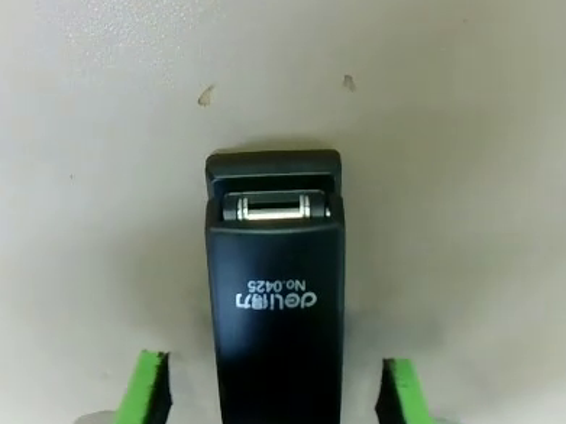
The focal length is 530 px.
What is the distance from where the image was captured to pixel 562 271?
0.14 meters

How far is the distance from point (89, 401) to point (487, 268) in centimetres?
14.9

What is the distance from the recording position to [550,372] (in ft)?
0.56

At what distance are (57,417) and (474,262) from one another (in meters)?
0.17

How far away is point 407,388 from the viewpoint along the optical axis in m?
0.12

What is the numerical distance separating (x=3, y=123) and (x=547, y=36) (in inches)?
5.35

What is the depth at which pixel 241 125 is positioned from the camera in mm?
123

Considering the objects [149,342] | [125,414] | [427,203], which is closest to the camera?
[125,414]

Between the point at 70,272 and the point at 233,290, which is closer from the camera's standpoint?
the point at 233,290

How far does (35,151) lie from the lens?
0.13m

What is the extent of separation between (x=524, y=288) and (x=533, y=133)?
51 millimetres

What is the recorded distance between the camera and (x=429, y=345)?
6.38 inches

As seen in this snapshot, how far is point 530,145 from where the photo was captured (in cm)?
12.4

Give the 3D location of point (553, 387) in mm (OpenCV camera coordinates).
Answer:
(104, 65, 175)

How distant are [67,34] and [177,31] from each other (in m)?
0.03

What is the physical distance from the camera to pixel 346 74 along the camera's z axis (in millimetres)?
116

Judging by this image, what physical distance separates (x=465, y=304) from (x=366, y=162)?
59 mm

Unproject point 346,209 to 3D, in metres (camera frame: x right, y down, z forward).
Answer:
(0.016, -0.001, 0.134)

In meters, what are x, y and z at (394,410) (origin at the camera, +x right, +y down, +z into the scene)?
(0.028, 0.048, 0.122)

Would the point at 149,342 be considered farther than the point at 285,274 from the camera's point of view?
Yes

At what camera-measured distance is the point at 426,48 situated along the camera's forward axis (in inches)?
4.40

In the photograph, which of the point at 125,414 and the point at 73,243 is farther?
the point at 73,243

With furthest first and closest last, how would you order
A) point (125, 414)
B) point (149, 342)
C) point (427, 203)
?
1. point (149, 342)
2. point (427, 203)
3. point (125, 414)
